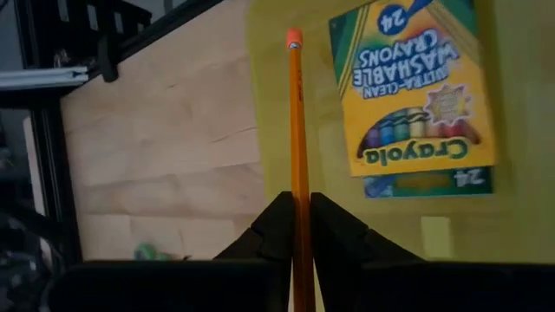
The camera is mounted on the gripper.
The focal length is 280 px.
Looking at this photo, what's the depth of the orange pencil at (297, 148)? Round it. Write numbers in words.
eleven centimetres
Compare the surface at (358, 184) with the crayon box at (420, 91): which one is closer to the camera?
the crayon box at (420, 91)
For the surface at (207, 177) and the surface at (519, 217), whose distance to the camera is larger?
the surface at (207, 177)
